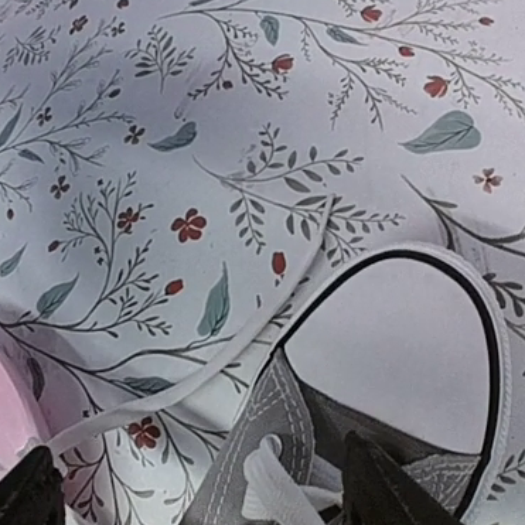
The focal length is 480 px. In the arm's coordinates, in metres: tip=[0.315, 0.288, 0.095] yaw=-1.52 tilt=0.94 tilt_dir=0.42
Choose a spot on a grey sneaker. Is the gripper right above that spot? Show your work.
Grey sneaker: pixel (394, 358)
Where the gripper would land: (258, 456)
Gap right in the picture ≈ 0.038 m
Gap up in the picture ≈ 0.024 m
Picture right, in the arm's axes = (cos(yaw), sin(yaw)) = (cos(-1.52), sin(-1.52)) = (0.051, -0.999)
Picture up, in the arm's axes = (-sin(yaw), cos(yaw)) = (0.999, 0.051)
Move = gap right × picture right + gap up × picture up = 0.038 × (0.051, -0.999) + 0.024 × (0.999, 0.051) = (0.026, -0.037) m
Goal = tip + move = (0.315, 0.288) + (0.026, -0.037) = (0.341, 0.251) m
Distance to move = √(0.026² + (-0.037)²) = 0.045 m
Lined up (within 0.02 m)? 0.045 ≥ 0.02, so no
